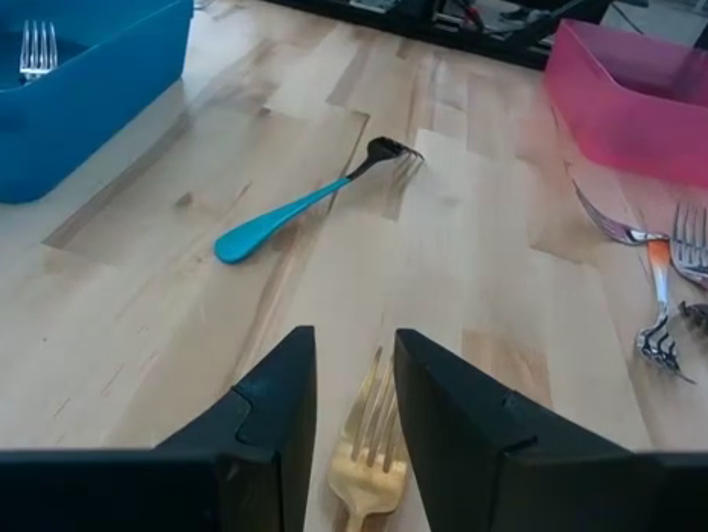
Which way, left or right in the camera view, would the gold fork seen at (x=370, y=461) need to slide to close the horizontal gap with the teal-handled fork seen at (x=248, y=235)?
left
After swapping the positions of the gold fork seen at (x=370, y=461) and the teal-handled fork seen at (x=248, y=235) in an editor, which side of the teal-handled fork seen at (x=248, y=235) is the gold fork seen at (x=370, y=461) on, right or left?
left
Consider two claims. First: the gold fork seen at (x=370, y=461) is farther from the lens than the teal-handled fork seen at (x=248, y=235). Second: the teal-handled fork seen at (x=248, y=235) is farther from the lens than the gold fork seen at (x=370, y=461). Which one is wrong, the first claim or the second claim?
the first claim
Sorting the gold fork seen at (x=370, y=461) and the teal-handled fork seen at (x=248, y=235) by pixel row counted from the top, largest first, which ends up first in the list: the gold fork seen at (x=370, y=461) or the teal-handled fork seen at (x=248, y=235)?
the gold fork
